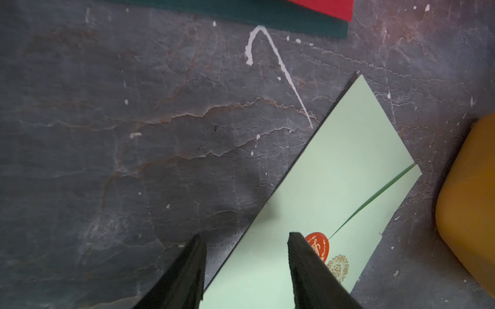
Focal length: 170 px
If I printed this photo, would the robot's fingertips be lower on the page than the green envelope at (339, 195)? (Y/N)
Y
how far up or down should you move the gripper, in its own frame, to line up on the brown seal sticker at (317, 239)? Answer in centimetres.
2.3 centimetres down
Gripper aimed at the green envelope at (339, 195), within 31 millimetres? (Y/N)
N
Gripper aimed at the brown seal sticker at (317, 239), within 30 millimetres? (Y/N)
N
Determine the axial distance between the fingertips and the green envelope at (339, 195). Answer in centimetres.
3.6 centimetres
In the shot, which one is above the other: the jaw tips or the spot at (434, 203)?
the spot at (434, 203)
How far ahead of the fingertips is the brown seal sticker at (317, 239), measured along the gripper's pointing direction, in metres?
0.020 metres
